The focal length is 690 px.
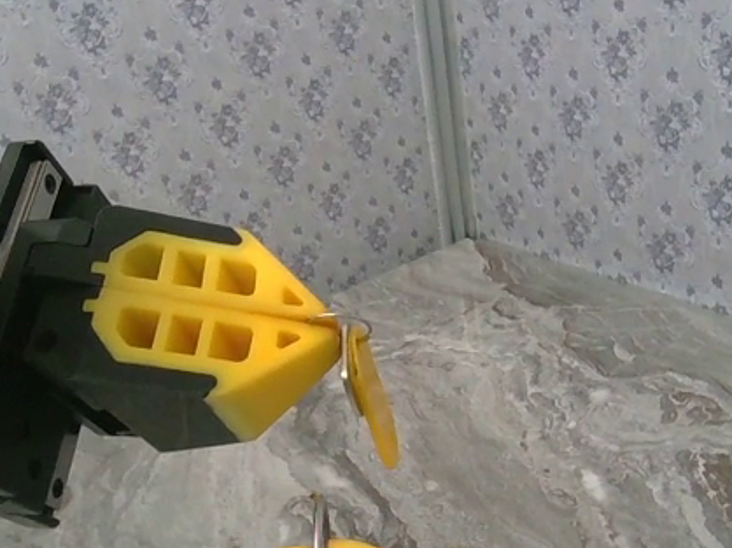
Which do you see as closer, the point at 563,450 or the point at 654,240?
the point at 563,450

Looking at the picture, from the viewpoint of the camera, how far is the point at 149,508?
53.4 cm

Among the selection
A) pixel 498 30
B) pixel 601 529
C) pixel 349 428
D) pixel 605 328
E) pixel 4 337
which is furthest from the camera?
pixel 498 30

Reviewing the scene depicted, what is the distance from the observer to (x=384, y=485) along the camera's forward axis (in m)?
0.518

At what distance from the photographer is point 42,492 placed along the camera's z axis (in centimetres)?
18.1

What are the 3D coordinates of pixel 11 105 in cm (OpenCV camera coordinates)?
(-35.0, -16.6, 65.9)

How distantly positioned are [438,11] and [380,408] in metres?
0.778

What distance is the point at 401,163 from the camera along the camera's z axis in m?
0.933

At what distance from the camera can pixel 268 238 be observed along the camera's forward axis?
2.792 feet

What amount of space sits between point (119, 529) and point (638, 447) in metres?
0.404

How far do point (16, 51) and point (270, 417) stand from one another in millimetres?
617

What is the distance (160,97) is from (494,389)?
0.464 metres

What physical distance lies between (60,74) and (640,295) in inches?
24.86

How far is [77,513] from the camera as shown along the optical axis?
54.0 centimetres

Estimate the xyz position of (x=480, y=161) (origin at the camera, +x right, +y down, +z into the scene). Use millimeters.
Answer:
(150, -147, 932)

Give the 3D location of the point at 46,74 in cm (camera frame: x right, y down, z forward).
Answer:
(-31.8, -19.9, 67.1)

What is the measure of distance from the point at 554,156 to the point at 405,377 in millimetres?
339

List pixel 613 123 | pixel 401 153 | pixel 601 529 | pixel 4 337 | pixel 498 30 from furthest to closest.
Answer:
pixel 401 153 → pixel 498 30 → pixel 613 123 → pixel 601 529 → pixel 4 337

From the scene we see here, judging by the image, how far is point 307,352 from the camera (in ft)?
0.577

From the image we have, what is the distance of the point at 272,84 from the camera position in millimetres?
806

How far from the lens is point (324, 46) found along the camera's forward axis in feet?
2.728

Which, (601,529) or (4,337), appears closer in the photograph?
(4,337)

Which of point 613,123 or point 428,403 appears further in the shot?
point 613,123
